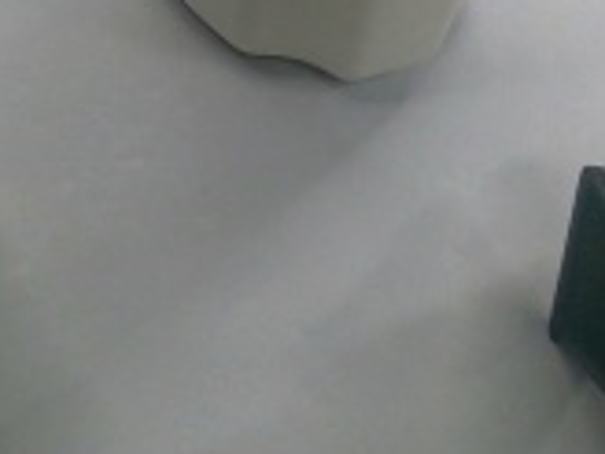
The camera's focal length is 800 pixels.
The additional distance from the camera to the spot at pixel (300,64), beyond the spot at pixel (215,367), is 2.1 cm.
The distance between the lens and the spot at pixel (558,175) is 11.8 cm.
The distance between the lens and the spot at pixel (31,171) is 10.6 cm.
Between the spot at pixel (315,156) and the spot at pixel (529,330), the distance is 3.6 cm.
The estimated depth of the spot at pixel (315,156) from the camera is 11.4 cm.
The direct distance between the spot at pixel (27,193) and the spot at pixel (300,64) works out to 4.4 cm.
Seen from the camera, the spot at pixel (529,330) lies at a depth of 10.8 cm.
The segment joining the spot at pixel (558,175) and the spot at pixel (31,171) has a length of 7.4 cm.
